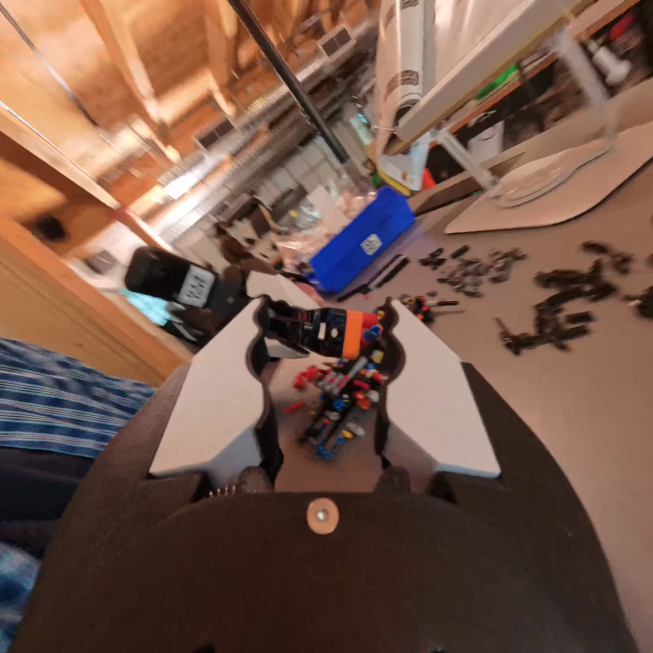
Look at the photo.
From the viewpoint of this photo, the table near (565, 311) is eight inches away.
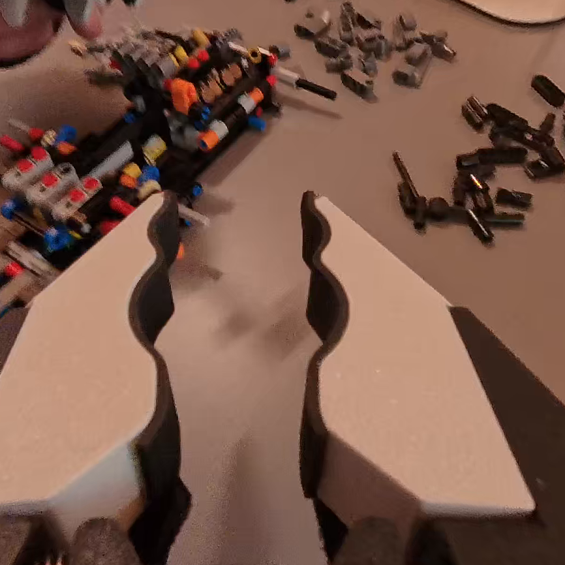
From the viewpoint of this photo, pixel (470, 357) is three inches away.
